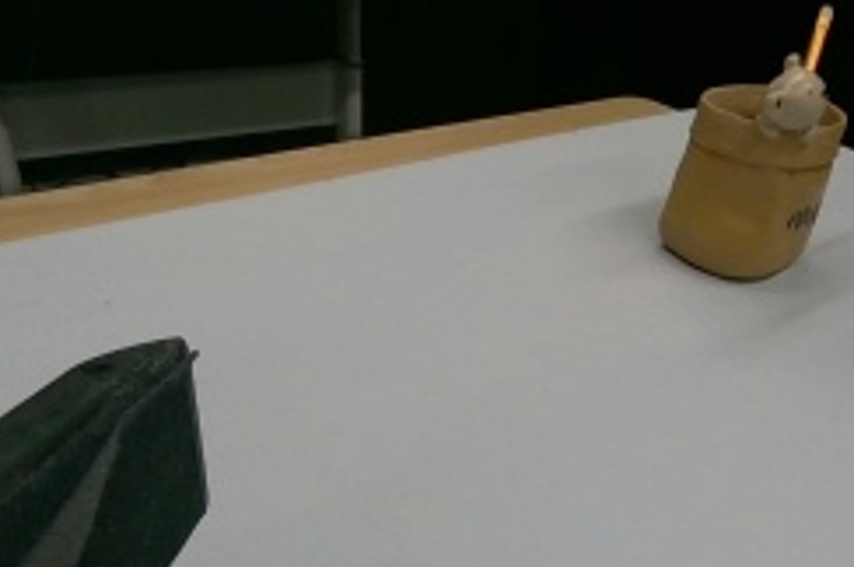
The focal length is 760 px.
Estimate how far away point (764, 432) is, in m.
0.286
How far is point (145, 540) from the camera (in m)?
0.076
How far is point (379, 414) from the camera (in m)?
0.271
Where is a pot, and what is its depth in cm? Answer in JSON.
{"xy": [750, 190], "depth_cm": 35.9}
